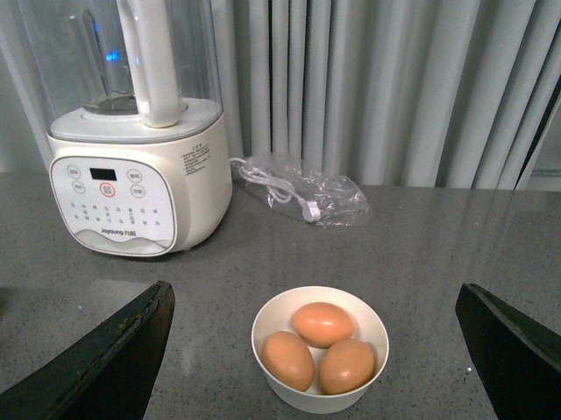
Could you tell me how far apart the point at column 100, row 266 and the white bowl near column 260, row 344 really are? I need it in cm. Answer in JSON.
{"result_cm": 26.7}
Say the depth of the point at column 312, row 315. I need it in cm. Answer in JSON.
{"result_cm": 33.1}
Depth estimate for the white bowl near column 260, row 344, please. I need it in cm. Answer in JSON.
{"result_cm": 31.0}
Could you work out the distance between the point at column 200, row 358 and the point at column 58, row 176? I need it in cm. Answer in JSON.
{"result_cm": 26.0}
What's the difference between how far the point at column 100, row 266 is and how far the point at column 58, row 176 is from the camera? I need it in cm. Answer in JSON.
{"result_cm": 6.1}
how far away is the point at column 255, row 270 from the camera in this shot
I need it in cm. Answer in JSON.
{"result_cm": 44.9}
Give me the depth of the point at column 370, row 136. I need it in cm. Answer in JSON.
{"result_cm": 63.8}
